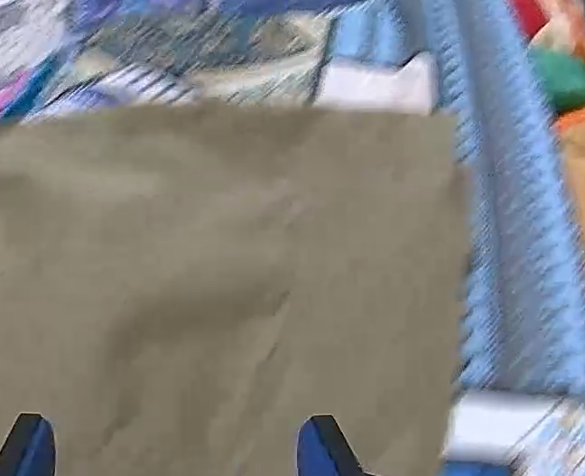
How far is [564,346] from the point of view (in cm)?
23.8

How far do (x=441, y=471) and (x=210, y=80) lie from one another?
0.300m

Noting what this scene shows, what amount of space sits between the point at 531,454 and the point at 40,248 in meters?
0.229

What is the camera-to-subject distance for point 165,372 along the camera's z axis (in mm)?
192

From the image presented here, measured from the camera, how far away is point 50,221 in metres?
0.246

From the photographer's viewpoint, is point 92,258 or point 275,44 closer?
point 92,258

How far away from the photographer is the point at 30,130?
0.990ft

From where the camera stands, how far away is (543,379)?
0.226m

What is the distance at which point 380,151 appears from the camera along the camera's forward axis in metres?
0.320

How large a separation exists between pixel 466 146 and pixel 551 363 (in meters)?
0.166

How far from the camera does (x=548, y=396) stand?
0.719 feet

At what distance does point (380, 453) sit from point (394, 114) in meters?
0.221

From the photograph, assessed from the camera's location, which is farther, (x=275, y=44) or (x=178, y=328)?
(x=275, y=44)

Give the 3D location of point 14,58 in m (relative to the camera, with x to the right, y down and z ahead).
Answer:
(-0.327, -0.230, 0.600)

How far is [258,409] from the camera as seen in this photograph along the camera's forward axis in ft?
0.636

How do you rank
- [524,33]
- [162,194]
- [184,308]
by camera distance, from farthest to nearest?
[524,33] → [162,194] → [184,308]

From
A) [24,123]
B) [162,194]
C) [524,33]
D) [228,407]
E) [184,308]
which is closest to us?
[228,407]

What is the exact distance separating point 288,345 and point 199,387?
0.047 metres

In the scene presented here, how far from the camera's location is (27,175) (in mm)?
262

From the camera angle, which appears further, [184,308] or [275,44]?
[275,44]

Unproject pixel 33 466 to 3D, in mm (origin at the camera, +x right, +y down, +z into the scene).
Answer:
(-46, 42, 88)

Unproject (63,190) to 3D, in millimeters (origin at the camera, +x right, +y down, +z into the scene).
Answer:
(-112, -25, 260)

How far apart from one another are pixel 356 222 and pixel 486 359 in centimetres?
9.3
